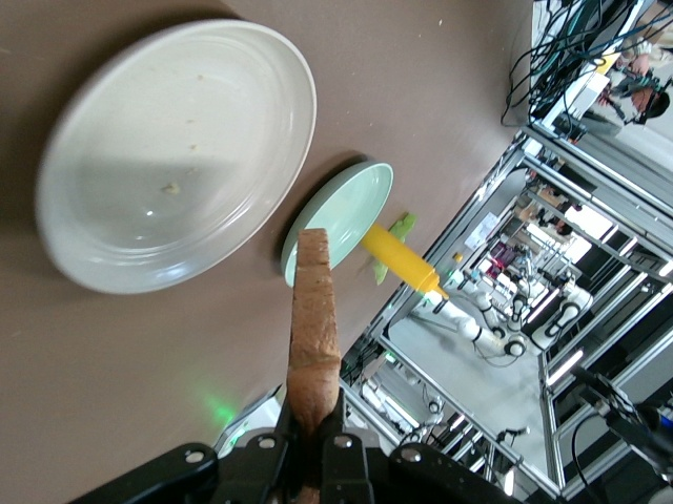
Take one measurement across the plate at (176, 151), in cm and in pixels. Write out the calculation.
Physical span ≈ 18.9 cm
Edge pixels: (59, 268), (287, 41)
Span in pixels = √((287 - 59)² + (268 - 41)²) = 322 px
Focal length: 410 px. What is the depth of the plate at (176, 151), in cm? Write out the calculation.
Depth = focal length × physical span / span in pixels = 410 × 18.9 / 322 = 24.1 cm
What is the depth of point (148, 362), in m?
0.429
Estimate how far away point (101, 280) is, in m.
0.266
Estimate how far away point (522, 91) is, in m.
0.930
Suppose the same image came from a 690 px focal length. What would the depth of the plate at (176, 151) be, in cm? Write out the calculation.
Depth = focal length × physical span / span in pixels = 690 × 18.9 / 322 = 40.5 cm
